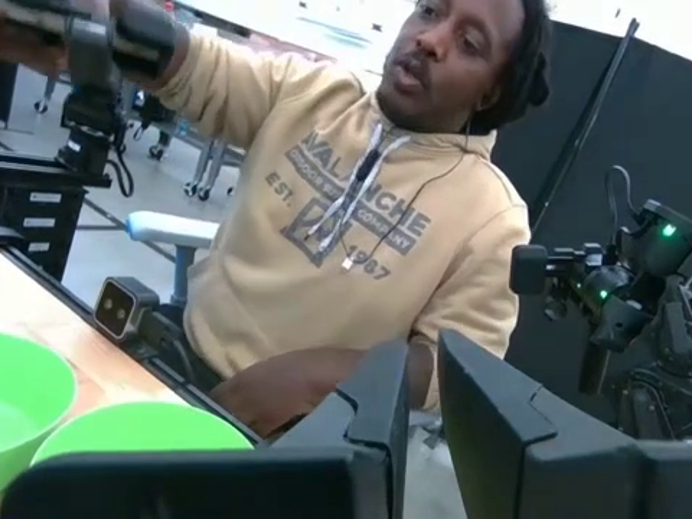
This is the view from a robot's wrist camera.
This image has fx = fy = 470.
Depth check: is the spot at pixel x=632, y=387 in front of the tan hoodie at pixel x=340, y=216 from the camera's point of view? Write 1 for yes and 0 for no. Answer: 1
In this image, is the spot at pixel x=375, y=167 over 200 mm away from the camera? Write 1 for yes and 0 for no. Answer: 1
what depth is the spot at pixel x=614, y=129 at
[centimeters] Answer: 136.5
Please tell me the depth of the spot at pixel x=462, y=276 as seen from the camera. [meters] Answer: 0.492
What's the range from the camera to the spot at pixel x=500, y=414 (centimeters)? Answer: 6.5
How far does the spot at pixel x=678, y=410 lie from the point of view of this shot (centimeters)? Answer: 37.5
